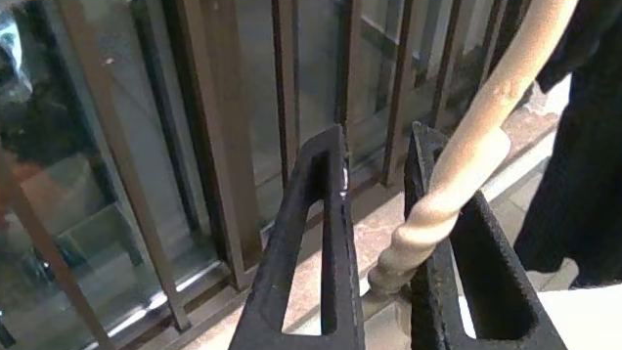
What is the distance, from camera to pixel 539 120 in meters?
1.475

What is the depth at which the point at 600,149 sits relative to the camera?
772 millimetres

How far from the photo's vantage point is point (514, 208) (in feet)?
4.659

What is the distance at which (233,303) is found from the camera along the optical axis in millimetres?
1169

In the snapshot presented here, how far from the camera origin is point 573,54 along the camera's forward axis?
0.730m

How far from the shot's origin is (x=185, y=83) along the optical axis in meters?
0.816

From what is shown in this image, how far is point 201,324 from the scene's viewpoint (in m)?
1.146
